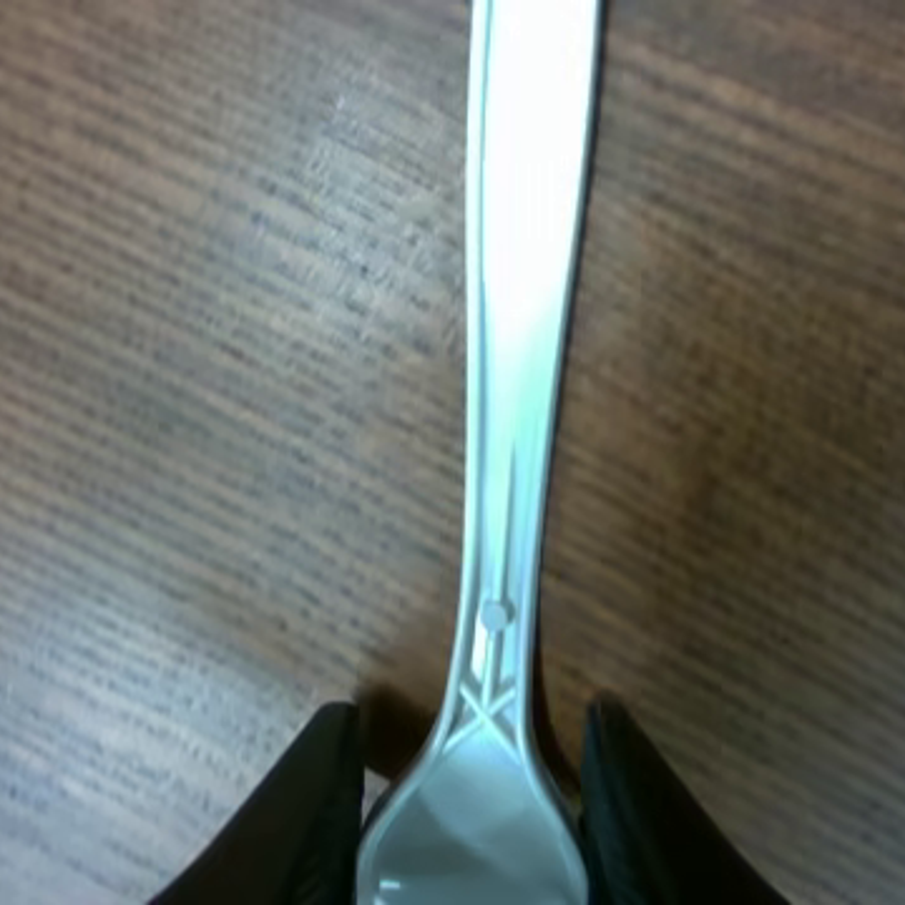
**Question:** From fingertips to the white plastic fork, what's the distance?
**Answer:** 0.5 inches.

